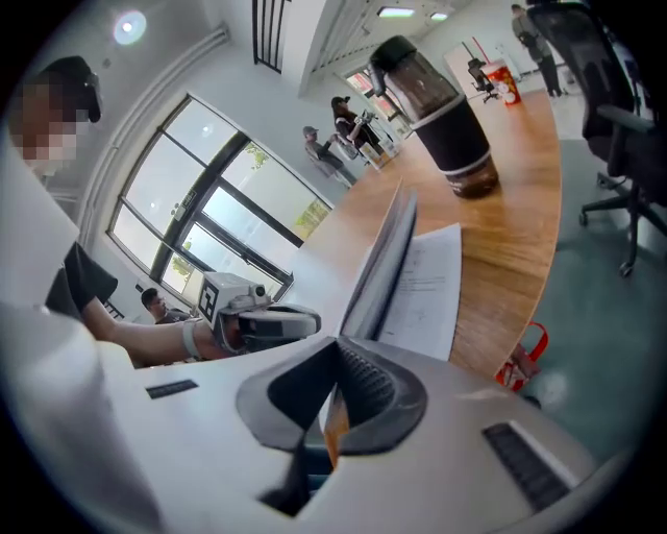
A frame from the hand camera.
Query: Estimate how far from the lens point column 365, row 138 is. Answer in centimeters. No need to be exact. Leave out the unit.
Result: 174
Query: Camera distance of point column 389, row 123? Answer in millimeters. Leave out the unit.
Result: 2821
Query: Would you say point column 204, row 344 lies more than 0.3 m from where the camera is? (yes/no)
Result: no
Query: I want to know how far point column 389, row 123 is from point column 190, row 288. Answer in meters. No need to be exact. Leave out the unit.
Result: 5.77
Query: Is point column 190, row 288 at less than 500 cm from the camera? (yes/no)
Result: yes
